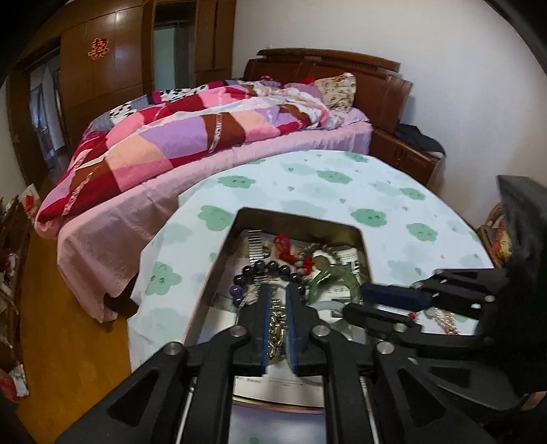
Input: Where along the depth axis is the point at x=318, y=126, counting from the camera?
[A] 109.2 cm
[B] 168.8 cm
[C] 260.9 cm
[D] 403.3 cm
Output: [A] 109.2 cm
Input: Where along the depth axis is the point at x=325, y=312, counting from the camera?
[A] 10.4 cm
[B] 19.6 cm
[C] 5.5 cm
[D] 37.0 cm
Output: [B] 19.6 cm
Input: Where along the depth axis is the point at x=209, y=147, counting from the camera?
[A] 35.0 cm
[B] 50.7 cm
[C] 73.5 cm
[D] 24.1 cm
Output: [C] 73.5 cm
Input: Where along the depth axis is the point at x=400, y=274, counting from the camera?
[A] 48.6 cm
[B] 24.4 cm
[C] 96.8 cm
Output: [B] 24.4 cm
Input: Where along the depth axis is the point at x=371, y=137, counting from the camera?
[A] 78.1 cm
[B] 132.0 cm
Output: [B] 132.0 cm
